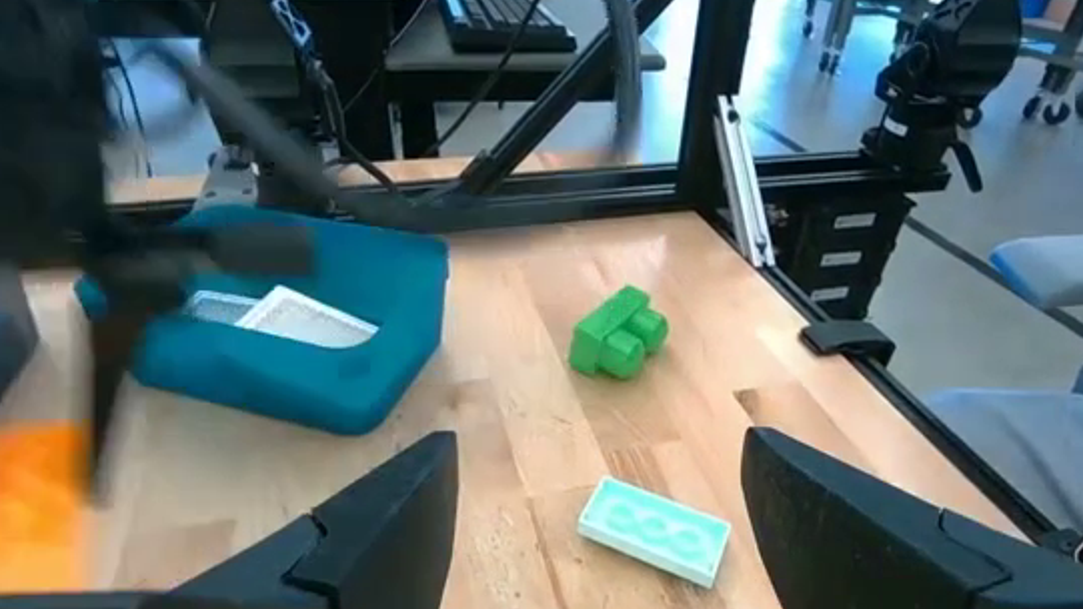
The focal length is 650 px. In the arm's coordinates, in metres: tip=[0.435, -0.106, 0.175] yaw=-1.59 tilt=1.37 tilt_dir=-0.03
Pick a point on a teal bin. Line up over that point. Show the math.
Teal bin: at (327, 389)
Where the gripper would land: below the picture
Gap right in the picture ≈ -0.115 m
Gap up in the picture ≈ 0.186 m
Picture right, in the arm's axes = (cos(yaw), sin(yaw)) = (cos(-1.59), sin(-1.59)) = (-0.019, -1.000)
Picture up, in the arm's axes = (-sin(yaw), cos(yaw)) = (1.000, -0.019)
Move = gap right · picture right + gap up · picture up = -0.115 · (-0.019, -1.000) + 0.186 · (1.000, -0.019) = (0.188, 0.111) m
New position = tip + move = (0.435, -0.106) + (0.188, 0.111) = (0.623, 0.005) m
Length of the move = √(0.188² + 0.111²) = 0.218 m
Already lined up (within 0.02 m)? 0.218 ≥ 0.02, so no
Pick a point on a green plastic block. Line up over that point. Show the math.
Green plastic block: at (621, 333)
Where the gripper would land: below the picture
Gap right in the picture ≈ 0.045 m
Gap up in the picture ≈ 0.256 m
Picture right, in the arm's axes = (cos(yaw), sin(yaw)) = (cos(-1.59), sin(-1.59)) = (-0.019, -1.000)
Picture up, in the arm's axes = (-sin(yaw), cos(yaw)) = (1.000, -0.019)
Move = gap right · picture right + gap up · picture up = 0.045 · (-0.019, -1.000) + 0.256 · (1.000, -0.019) = (0.255, -0.050) m
New position = tip + move = (0.435, -0.106) + (0.255, -0.050) = (0.690, -0.156) m
Length of the move = √(0.255² + (-0.050)²) = 0.260 m
Already lined up (within 0.02 m)? 0.260 ≥ 0.02, so no
